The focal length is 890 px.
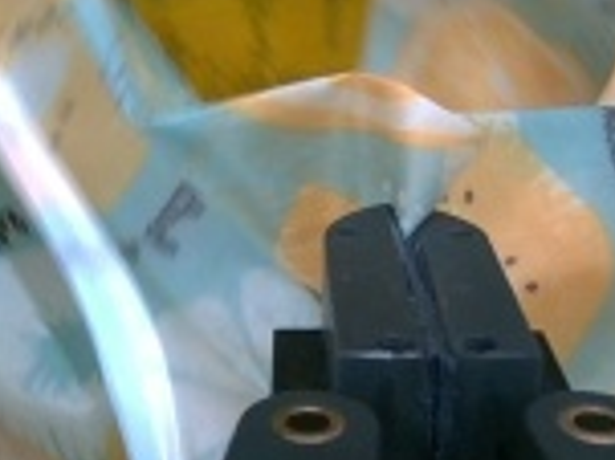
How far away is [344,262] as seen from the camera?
98 millimetres

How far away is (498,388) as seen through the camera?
79 millimetres

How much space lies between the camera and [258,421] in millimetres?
71

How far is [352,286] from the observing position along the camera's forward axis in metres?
0.092

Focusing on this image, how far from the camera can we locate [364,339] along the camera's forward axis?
0.269 ft

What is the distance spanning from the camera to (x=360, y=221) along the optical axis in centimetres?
11.7

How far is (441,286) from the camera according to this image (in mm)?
91

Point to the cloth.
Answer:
(519, 168)
